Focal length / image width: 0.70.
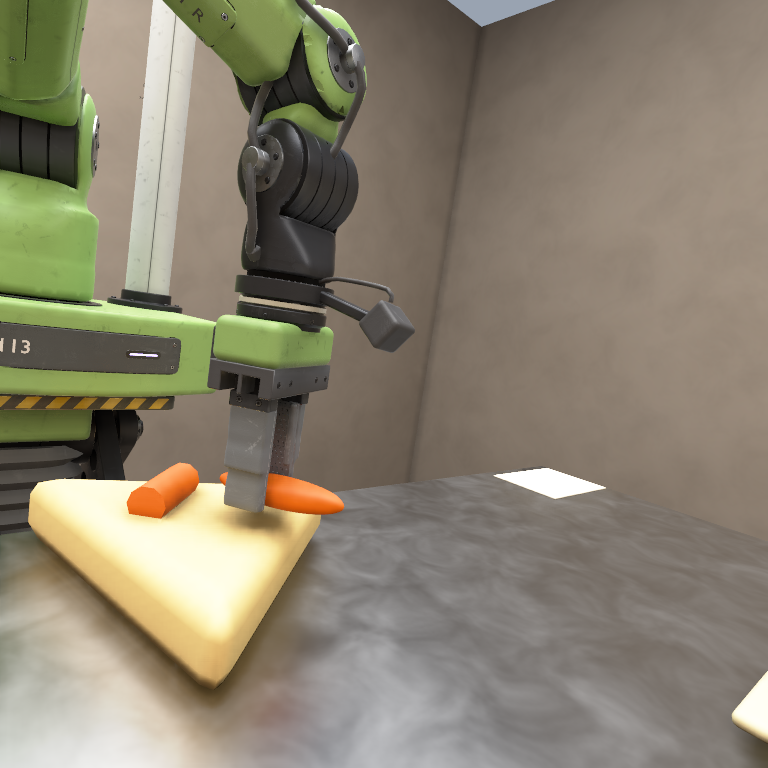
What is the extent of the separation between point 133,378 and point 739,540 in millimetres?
772

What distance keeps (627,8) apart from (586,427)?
1645 millimetres

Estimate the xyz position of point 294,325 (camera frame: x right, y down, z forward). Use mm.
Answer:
(-61, -40, 373)

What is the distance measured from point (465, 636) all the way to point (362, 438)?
2249 millimetres

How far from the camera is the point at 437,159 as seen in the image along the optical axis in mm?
2632

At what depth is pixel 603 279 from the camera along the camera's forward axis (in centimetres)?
217.5

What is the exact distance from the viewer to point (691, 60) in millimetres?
1964

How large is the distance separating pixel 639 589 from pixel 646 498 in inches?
66.23

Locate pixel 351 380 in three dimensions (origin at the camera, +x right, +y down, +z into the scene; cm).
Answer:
(-15.0, -1.6, 252.8)

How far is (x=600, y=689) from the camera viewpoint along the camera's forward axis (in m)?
0.360

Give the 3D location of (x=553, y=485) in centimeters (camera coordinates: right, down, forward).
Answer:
(26.5, 15.9, 85.9)

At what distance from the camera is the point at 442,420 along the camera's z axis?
2.764 meters

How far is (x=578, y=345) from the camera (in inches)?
88.32

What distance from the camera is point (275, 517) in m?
0.423

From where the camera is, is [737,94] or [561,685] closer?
[561,685]

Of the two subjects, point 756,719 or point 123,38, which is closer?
point 756,719

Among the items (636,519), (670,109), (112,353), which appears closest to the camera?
(112,353)

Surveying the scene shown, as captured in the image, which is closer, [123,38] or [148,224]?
[148,224]

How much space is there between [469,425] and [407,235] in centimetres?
95.0

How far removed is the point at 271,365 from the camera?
35.2 centimetres

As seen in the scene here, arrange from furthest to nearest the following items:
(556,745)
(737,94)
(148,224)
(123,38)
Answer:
(737,94)
(123,38)
(148,224)
(556,745)

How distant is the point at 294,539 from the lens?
0.422 m

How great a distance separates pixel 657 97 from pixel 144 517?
2.348 meters
